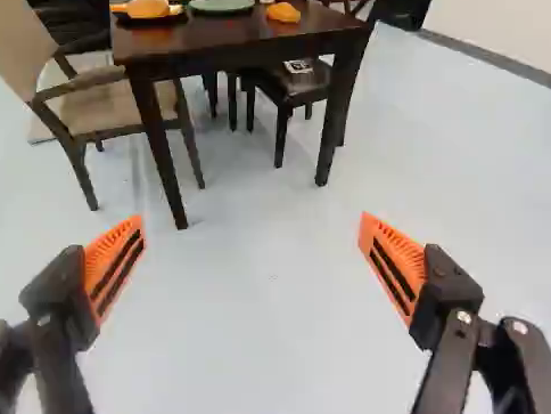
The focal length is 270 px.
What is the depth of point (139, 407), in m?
0.687
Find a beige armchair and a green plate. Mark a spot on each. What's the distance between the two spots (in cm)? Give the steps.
Beige armchair: pixel (98, 110), depth: about 102.7 cm
Green plate: pixel (214, 2), depth: about 104.4 cm
Offset across the image: about 60.5 cm
Depth offset = 104.4 - 102.7 = 1.7 cm
Total distance = sqrt(offset across the image^2 + depth offset^2) = sqrt(60.5^2 + 1.7^2) = 60.5 cm
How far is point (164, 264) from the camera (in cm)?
98.2
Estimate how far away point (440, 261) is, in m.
0.125
